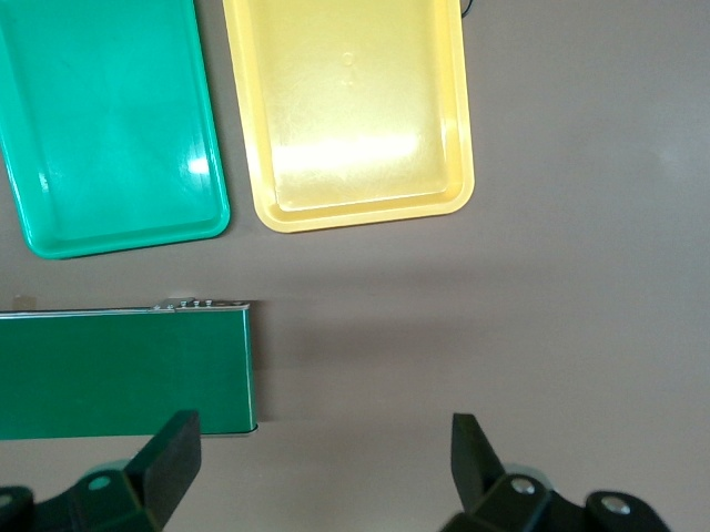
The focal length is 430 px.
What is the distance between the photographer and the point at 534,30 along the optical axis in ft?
1.68

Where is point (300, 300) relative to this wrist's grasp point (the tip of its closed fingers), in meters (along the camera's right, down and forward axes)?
(-0.064, -0.017, 0.392)

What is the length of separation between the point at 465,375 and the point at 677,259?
12.39 inches

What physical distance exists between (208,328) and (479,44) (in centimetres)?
46.5

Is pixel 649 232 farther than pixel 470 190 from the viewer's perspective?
Yes

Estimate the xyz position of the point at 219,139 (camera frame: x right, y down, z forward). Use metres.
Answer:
(-0.170, -0.158, 0.524)

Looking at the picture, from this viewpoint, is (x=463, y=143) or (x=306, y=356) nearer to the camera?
(x=463, y=143)

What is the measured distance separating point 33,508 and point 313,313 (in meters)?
0.46

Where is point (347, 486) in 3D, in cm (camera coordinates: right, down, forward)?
(-1.4, 30.5, 59.6)

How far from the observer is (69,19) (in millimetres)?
502

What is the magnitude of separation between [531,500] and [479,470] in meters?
0.02

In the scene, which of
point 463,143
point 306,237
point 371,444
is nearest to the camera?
point 463,143

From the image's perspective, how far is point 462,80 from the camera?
494 millimetres

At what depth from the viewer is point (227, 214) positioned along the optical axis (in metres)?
0.52

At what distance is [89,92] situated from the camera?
20.23 inches

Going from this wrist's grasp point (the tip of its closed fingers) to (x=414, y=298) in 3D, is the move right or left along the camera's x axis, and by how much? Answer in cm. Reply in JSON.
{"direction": "right", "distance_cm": 8.4}

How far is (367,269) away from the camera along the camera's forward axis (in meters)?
0.55

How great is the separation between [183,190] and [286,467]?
39.5cm

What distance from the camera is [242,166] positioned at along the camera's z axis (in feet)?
1.74

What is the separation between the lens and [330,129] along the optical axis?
0.52m

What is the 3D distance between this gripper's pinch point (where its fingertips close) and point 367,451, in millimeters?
468

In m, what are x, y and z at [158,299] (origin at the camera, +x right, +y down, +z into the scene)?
(-0.258, 0.041, 0.553)

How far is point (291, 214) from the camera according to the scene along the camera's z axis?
0.53m

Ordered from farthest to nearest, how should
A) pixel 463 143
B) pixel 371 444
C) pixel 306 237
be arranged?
pixel 371 444
pixel 306 237
pixel 463 143

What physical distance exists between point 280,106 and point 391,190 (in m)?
0.17

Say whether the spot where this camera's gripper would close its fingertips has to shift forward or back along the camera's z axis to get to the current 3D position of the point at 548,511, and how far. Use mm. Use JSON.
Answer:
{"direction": "back", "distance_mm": 66}
